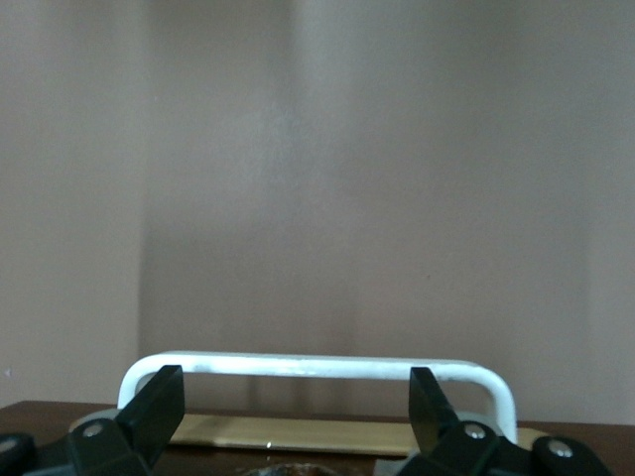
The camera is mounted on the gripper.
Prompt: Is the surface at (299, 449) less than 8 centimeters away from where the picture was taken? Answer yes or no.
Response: No.

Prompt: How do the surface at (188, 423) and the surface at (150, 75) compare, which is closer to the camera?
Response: The surface at (188, 423).

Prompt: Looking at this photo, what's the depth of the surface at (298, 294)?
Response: About 30.5 centimeters.

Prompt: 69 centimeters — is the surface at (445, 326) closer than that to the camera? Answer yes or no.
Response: Yes.

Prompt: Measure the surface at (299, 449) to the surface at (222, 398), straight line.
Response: About 15.1 centimeters.

